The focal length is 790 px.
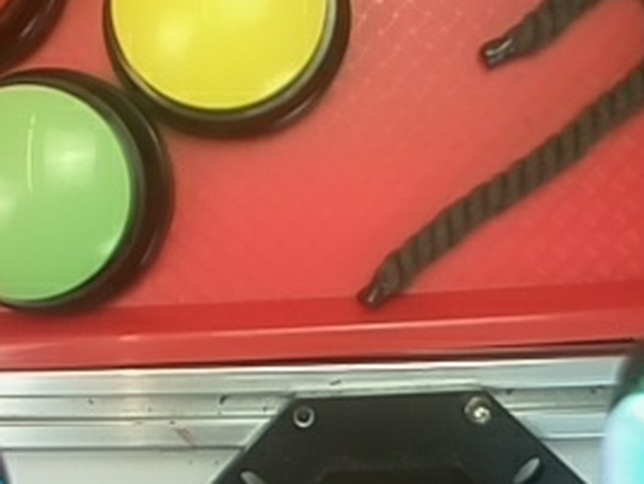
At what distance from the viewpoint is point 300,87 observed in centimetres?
26.4

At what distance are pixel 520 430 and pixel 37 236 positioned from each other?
0.174 m

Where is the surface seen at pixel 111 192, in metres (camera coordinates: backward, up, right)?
(-0.253, 0.015, -0.068)

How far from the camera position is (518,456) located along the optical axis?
0.274m

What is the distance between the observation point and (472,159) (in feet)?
0.943

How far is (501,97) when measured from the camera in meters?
0.287

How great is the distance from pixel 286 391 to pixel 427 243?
0.073 m

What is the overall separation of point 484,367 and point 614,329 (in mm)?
47

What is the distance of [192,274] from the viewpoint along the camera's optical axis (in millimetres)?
289

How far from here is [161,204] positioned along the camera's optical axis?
278 millimetres

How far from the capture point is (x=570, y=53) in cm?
28.6

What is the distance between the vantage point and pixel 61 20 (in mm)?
286

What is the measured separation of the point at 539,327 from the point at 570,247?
3.3 cm

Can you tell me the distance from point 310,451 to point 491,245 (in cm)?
9.7

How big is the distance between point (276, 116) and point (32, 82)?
0.082 meters

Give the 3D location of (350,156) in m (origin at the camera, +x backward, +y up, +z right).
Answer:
(-0.288, 0.031, 0.010)

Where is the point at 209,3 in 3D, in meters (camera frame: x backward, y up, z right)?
(-0.251, 0.077, -0.037)

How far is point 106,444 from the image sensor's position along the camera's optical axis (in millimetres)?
288
